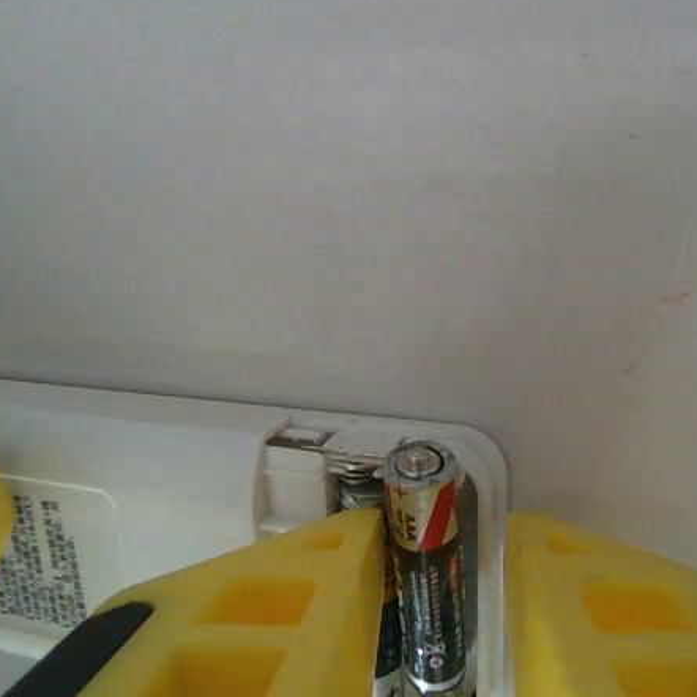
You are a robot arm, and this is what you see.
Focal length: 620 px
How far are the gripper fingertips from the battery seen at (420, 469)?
1.9 centimetres
